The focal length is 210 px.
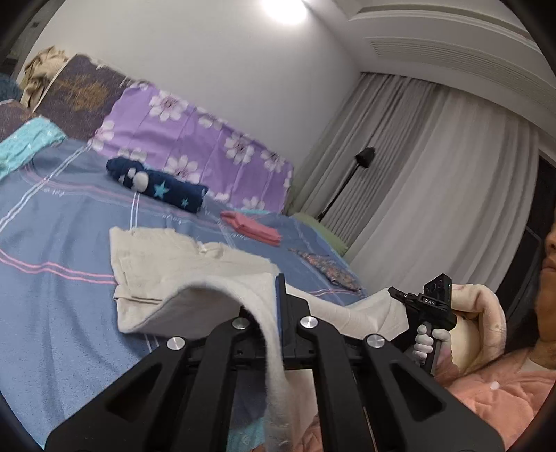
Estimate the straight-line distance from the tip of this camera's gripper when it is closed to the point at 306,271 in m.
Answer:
0.63

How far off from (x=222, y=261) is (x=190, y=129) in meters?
1.02

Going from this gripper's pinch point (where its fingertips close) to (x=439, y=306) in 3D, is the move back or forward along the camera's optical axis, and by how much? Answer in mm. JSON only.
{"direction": "forward", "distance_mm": 160}

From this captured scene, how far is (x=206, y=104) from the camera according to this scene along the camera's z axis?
1229mm

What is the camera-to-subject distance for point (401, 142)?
1.37 metres

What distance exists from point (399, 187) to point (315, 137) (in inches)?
38.40

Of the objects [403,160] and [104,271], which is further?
[403,160]

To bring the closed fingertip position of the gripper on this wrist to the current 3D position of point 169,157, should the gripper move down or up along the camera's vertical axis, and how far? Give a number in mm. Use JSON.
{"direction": "up", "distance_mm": 432}

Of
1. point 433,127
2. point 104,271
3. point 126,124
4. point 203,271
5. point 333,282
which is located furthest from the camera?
point 433,127

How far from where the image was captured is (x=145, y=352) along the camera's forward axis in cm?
18.8

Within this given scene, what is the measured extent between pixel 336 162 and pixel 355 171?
0.23 m

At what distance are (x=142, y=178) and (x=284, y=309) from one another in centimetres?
67.0

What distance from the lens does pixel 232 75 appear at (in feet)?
4.02

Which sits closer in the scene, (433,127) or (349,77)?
(433,127)

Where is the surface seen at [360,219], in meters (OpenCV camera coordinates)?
(0.625, -0.054, 1.507)

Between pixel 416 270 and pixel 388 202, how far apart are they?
519 mm

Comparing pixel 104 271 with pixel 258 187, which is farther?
pixel 258 187

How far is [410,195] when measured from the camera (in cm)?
125.9

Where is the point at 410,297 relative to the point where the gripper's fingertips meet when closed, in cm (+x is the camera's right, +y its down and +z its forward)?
(26.2, 10.4, 21.5)

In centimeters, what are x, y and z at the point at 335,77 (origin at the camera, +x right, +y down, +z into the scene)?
(57.4, -146.1, 167.3)

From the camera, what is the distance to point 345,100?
1873 mm

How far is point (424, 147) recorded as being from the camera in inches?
48.39

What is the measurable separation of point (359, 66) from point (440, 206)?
66.79 inches

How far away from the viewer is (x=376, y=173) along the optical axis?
1.49 m

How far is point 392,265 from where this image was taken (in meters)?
1.26

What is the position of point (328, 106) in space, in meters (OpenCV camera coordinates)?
(0.506, -1.176, 1.824)

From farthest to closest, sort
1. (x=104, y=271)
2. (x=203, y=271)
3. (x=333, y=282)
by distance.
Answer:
(x=333, y=282) > (x=203, y=271) > (x=104, y=271)
